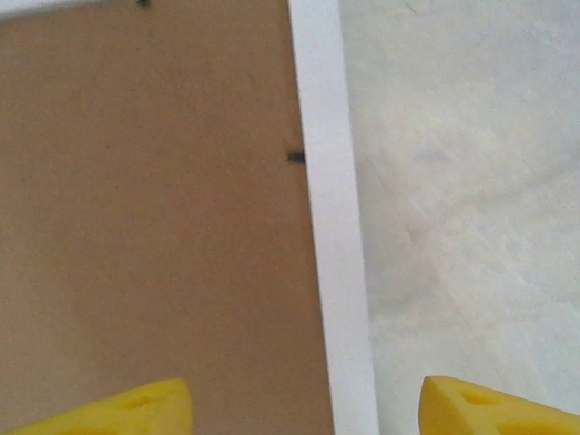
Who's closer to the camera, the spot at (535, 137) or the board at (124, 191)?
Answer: The spot at (535, 137) is closest.
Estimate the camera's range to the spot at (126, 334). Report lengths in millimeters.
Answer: It's about 213 mm away.
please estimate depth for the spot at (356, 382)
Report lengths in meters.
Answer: 0.196 m.
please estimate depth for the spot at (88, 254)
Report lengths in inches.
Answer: Approximately 8.3 in.
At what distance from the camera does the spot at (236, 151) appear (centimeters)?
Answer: Looks like 19.7 cm.
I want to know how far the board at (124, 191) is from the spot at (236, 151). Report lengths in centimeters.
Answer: 5.7 cm or so.
